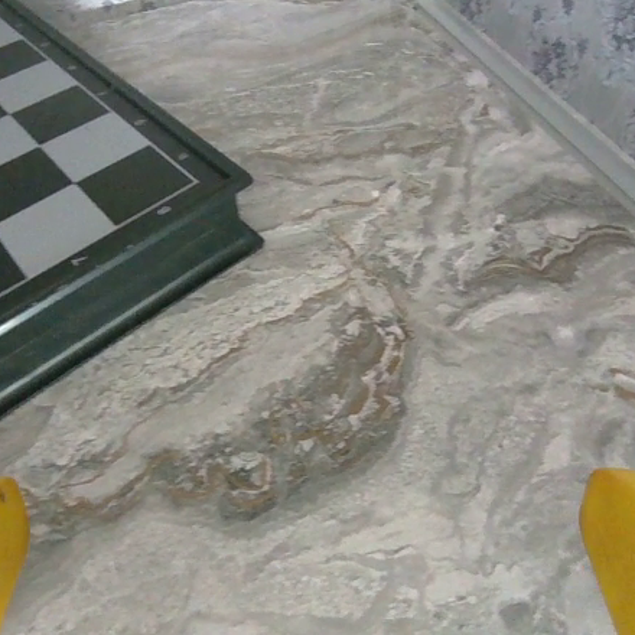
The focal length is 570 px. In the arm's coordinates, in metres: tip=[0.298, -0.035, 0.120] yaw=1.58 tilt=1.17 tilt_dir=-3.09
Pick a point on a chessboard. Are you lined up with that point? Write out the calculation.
Chessboard: at (25, 208)
Spot straight below the gripper: (337, 631)
Gap right in the image ≈ -0.125 m
Gap up in the image ≈ 0.155 m
Image right, in the arm's axes = (cos(yaw), sin(yaw)) = (cos(1.58), sin(1.58)) = (-0.009, 1.000)
Image up, in the arm's axes = (-sin(yaw), cos(yaw)) = (-1.000, -0.009)
Move = gap right × image right + gap up × image up = -0.125 × (-0.009, 1.000) + 0.155 × (-1.000, -0.009) = (-0.154, -0.126) m
Goal = tip + move = (0.298, -0.035) + (-0.154, -0.126) = (0.144, -0.161) m
Length of the move = √((-0.154)² + (-0.126)²) = 0.199 m
Lined up (within 0.02 m)? 0.199 ≥ 0.02, so no
